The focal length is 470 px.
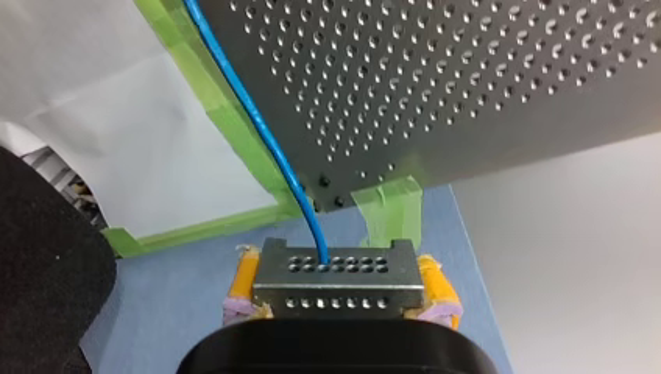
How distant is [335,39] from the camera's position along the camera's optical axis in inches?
14.65

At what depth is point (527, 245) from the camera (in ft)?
2.22

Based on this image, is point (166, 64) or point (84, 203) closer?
point (166, 64)

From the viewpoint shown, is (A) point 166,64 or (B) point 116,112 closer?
(A) point 166,64

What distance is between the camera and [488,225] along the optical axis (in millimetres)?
660

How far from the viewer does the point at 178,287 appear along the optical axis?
2.367 feet

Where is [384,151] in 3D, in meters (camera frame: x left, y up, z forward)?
(-0.048, 0.045, 0.439)

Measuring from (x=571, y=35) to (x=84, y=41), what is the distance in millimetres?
413

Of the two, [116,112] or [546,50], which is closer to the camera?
[546,50]

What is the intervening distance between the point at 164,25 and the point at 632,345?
731 millimetres

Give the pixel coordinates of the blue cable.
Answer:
[282,161]

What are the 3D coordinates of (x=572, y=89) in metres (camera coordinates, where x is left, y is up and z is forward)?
(-0.183, 0.084, 0.359)

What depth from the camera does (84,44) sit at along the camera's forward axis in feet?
1.44

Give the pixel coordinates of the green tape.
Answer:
[222,117]

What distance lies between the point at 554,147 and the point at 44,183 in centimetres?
57.9

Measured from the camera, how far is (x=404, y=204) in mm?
473

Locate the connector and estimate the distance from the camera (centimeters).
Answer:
(335, 273), 11.4 centimeters

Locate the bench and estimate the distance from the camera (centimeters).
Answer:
(470,70), 36.6 centimeters

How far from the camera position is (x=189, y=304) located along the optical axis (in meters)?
0.72

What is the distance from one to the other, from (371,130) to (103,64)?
10.37 inches

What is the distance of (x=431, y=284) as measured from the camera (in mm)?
118
